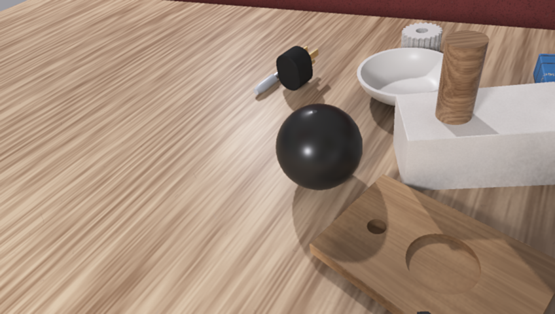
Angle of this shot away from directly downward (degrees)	49
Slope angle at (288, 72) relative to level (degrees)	90
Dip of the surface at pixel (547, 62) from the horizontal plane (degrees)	0
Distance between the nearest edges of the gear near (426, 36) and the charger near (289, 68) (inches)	3.3
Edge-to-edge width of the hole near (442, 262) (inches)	1.4
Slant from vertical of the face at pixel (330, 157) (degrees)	26
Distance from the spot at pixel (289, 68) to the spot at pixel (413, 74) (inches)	4.4
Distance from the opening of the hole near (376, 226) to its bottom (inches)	0.3
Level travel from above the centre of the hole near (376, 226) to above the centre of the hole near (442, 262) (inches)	1.5
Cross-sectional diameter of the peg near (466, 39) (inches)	0.8
